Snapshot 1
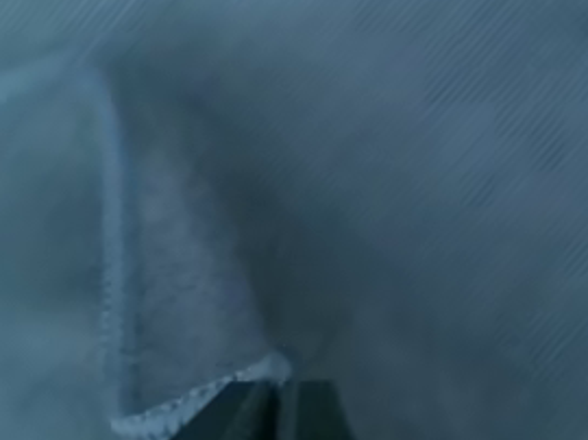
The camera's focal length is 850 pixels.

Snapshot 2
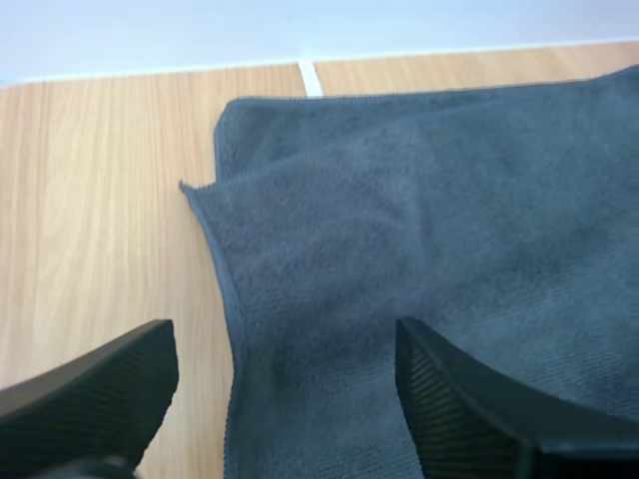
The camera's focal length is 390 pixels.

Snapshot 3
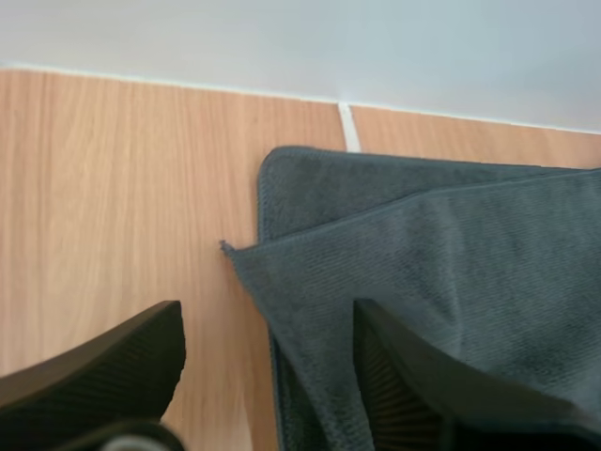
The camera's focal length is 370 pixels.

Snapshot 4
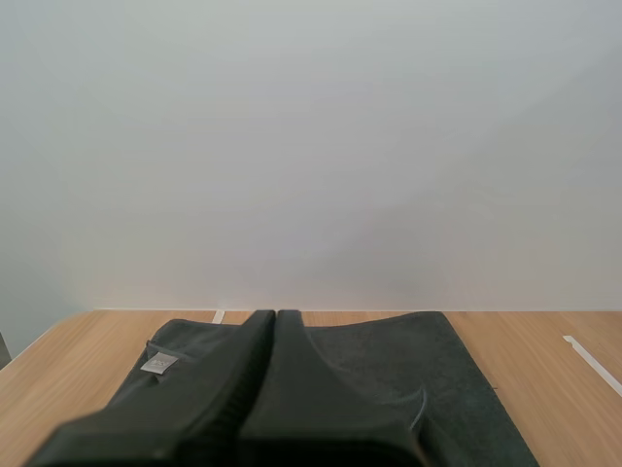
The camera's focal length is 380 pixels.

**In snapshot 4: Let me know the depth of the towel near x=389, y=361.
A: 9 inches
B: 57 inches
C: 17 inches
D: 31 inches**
C

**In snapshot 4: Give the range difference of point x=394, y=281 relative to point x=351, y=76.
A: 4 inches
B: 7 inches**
A

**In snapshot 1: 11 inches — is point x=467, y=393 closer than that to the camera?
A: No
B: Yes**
B

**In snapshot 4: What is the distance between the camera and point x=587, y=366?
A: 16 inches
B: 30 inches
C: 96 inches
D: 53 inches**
A

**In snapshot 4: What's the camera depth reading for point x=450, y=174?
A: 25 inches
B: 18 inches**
B

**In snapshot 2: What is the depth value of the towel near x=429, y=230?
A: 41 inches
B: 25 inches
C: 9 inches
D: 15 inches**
C

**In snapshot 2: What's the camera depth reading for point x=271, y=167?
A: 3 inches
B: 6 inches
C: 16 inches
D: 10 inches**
D

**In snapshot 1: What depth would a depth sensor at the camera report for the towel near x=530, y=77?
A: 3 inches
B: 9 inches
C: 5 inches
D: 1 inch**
B

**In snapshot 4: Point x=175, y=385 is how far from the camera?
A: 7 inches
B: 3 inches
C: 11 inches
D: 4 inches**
B

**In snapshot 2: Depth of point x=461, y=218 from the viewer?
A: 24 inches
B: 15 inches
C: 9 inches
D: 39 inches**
C

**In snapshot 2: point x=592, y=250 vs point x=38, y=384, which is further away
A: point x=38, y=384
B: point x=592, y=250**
B

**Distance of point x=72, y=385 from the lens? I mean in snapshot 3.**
3 inches

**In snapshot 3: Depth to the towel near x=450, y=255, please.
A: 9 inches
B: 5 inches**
A

